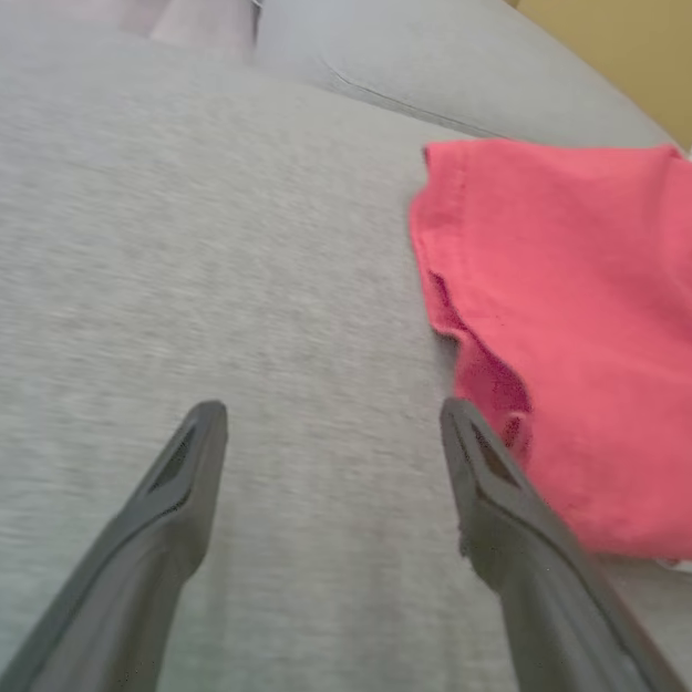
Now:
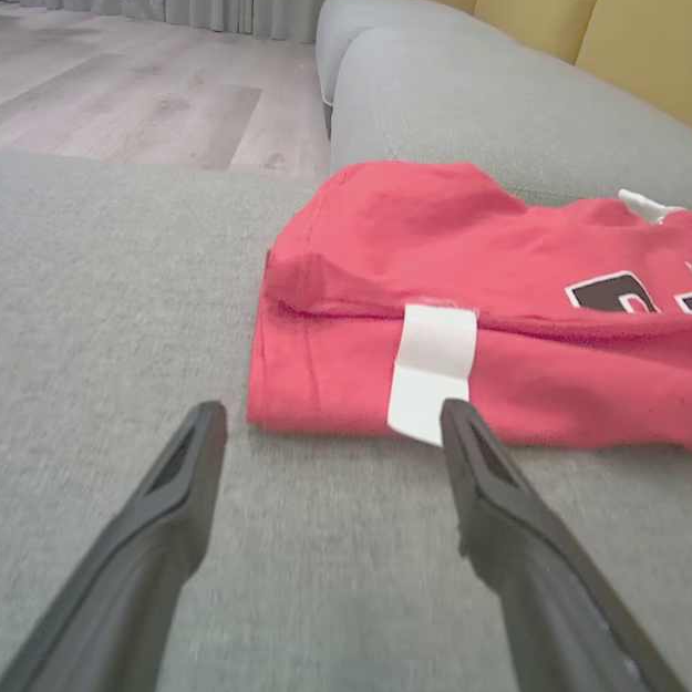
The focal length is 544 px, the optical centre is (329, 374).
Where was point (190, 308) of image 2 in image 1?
[50, 173]
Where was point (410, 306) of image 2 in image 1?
moved
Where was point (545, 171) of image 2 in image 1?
[477, 104]
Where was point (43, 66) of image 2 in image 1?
out of view
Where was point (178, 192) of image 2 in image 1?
[57, 41]
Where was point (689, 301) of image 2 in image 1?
moved
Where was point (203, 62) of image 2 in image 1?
out of view
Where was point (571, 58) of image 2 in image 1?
out of view
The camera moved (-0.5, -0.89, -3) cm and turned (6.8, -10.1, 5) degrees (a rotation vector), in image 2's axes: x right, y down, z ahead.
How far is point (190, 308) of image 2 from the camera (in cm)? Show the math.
In image 1: (50, 173)
Lens distortion: small
Without the rotation = (50, 173) rotated by (-6.8, 10.1, -5) degrees = (157, 273)
Parallax in y = 273 - 308 = -35 px
Pixels from centre = 273 - 374 = -101 px
Depth = (focal length × move down - pixels from centre × move ahead) / parallax = (544 × (-0.89) - (-101) × (-3)) / (-35) = (-484.16 - 303) / (-35) = -787.16 / (-35) = 22.5 cm
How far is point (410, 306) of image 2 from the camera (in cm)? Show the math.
In image 1: it moved, so can't triangulate
Depth by eye ≈ 19.8 cm
